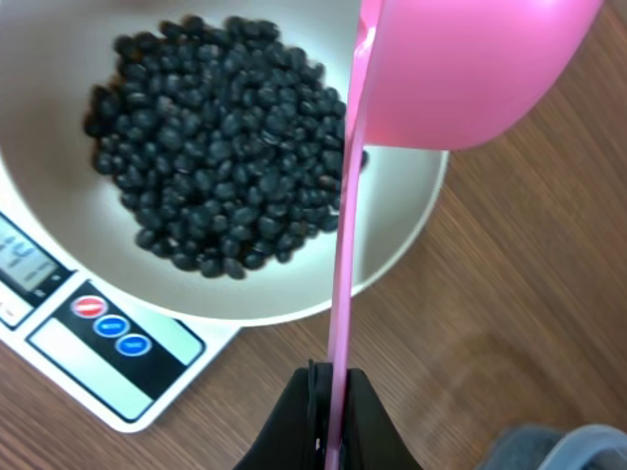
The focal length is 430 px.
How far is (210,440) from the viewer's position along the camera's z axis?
0.244 metres

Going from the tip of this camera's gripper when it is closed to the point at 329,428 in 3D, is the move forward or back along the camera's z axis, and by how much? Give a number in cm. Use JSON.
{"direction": "back", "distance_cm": 1.8}

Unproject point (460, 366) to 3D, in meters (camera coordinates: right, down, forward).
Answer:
(0.102, 0.091, 0.288)

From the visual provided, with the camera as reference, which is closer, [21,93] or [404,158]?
[21,93]

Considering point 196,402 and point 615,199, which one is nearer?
point 196,402

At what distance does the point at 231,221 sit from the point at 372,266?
2.74 inches

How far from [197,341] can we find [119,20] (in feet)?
0.507

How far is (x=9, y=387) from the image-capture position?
22.0 centimetres

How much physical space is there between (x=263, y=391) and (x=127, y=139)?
0.518ft

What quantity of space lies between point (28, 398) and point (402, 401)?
21.4 cm

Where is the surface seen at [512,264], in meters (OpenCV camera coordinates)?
(0.146, 0.022, 0.303)

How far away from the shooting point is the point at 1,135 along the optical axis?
138 mm

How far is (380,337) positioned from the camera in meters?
0.274

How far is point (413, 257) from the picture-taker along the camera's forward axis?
0.928 ft

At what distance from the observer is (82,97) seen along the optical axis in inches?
7.36

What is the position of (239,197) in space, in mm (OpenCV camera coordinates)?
(-34, -17, 200)

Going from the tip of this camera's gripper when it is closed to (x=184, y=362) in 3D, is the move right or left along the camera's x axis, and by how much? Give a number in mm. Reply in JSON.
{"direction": "left", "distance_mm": 70}

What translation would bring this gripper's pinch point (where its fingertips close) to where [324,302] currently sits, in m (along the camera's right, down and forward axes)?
(0.001, -0.009, 0.066)

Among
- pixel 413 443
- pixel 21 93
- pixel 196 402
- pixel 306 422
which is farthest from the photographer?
pixel 413 443

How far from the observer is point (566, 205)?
0.319m

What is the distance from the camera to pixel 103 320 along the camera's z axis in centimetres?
21.5

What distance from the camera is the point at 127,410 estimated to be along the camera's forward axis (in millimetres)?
218

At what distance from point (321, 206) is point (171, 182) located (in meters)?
0.074

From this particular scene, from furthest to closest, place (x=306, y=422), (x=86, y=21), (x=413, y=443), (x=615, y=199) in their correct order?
(x=615, y=199) → (x=413, y=443) → (x=86, y=21) → (x=306, y=422)

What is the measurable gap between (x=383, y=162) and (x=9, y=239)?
184mm

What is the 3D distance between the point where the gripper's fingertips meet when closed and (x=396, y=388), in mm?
198

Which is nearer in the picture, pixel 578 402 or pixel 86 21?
pixel 86 21
